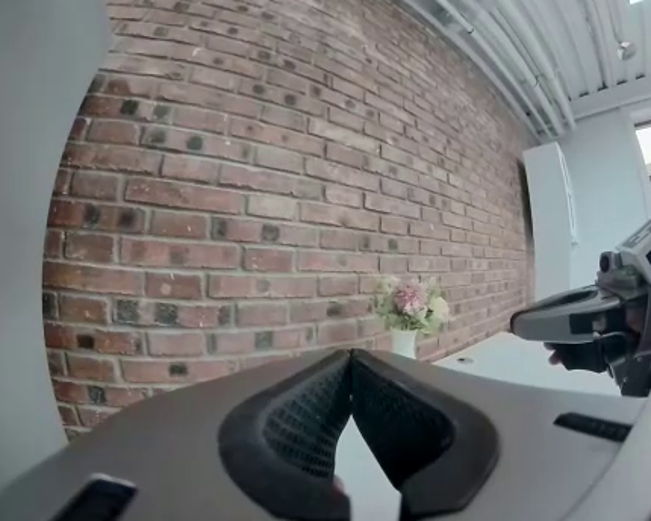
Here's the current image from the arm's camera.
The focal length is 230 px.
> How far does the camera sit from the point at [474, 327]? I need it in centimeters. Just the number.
94
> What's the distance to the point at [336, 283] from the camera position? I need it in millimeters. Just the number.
597
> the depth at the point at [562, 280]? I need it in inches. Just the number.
43
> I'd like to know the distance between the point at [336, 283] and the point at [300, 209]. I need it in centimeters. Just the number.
21
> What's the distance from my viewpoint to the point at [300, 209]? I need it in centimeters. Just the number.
55
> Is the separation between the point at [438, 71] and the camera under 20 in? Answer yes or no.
no
